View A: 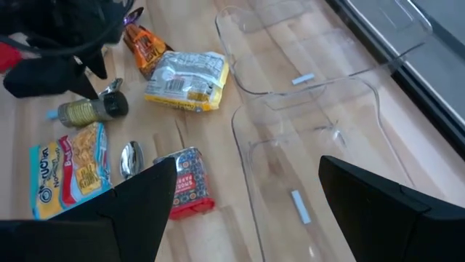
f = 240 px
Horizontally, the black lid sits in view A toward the left.
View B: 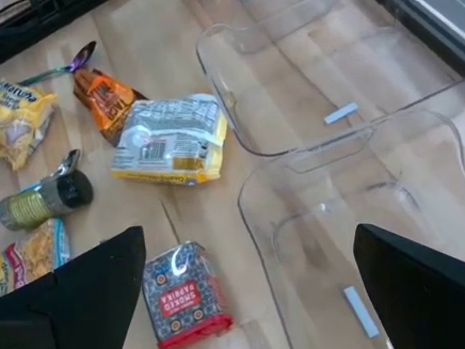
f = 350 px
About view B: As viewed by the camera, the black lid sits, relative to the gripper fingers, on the left.
